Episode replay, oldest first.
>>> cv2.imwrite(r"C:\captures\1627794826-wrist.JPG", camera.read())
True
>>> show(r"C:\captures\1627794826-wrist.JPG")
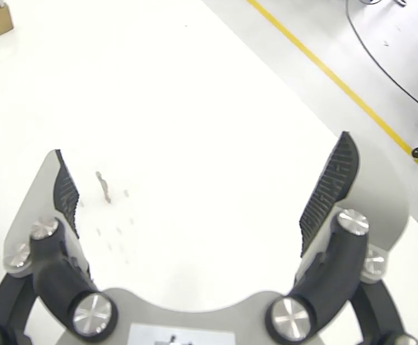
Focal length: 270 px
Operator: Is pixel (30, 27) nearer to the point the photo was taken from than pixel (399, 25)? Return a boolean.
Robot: True
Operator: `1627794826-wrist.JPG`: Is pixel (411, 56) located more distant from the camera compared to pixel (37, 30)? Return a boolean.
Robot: True
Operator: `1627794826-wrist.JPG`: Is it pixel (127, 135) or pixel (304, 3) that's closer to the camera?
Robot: pixel (127, 135)
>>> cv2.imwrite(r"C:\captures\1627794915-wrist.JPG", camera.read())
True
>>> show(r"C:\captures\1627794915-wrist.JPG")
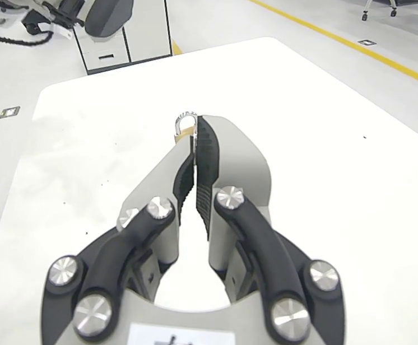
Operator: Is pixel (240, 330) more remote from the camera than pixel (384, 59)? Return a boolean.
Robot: False
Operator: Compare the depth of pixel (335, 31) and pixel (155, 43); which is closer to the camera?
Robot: pixel (155, 43)
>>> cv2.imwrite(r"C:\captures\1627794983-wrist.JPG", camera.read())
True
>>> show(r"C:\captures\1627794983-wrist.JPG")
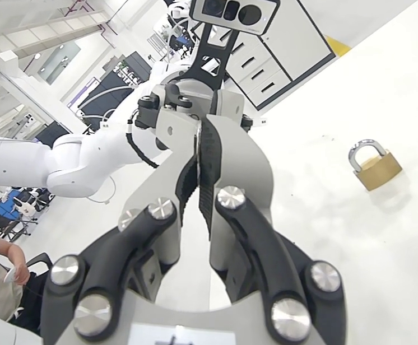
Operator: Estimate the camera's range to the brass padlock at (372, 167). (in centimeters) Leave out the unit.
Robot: 31
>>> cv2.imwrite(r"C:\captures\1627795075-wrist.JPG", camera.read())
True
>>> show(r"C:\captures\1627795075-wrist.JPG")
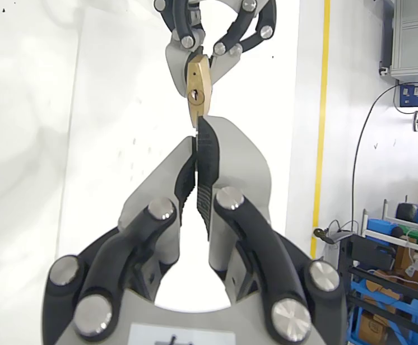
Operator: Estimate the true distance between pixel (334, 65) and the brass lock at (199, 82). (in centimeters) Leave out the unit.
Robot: 240
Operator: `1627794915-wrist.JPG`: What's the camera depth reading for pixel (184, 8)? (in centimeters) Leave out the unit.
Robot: 367
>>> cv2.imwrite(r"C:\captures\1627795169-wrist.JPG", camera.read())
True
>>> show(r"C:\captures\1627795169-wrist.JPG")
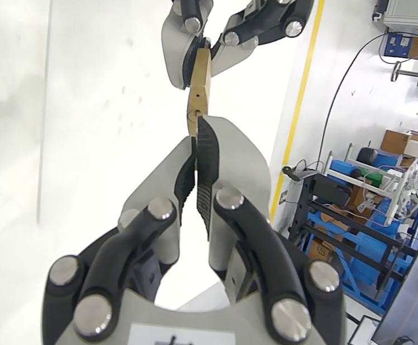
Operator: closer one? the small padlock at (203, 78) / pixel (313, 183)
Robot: small padlock at (203, 78)
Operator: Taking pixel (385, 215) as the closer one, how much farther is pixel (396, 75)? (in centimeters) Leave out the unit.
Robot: 127
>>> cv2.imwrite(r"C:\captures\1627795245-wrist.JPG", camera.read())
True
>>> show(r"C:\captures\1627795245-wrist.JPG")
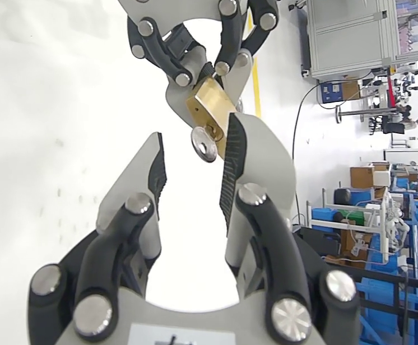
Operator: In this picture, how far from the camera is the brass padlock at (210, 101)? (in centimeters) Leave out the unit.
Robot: 14
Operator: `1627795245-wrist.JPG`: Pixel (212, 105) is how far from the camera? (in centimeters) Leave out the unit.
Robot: 14
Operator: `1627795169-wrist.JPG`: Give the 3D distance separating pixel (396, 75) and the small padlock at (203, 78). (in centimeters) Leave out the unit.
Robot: 497
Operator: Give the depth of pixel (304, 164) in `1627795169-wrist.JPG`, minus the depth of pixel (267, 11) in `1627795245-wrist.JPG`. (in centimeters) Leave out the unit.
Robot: 259
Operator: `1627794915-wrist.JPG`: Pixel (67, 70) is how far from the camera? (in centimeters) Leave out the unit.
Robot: 245
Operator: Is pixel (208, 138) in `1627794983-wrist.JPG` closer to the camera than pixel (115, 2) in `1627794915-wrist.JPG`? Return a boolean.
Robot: True
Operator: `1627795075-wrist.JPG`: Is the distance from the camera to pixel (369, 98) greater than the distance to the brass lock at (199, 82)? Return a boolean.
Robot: True
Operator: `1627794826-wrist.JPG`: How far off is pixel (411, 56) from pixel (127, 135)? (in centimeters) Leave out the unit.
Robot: 342
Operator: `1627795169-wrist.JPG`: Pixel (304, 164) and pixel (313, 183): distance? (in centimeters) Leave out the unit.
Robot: 38
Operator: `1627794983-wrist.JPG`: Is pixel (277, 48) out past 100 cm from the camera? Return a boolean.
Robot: True
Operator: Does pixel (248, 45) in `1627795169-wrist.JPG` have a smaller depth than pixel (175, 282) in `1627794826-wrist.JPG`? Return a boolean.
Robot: True
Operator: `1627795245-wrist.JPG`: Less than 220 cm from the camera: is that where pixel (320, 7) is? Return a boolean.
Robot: False
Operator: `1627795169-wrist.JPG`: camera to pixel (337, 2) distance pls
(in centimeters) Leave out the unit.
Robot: 203
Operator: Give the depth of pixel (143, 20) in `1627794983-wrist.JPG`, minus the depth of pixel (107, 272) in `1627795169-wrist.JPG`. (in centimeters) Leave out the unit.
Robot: 557
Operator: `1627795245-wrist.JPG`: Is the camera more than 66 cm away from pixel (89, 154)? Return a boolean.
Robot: False
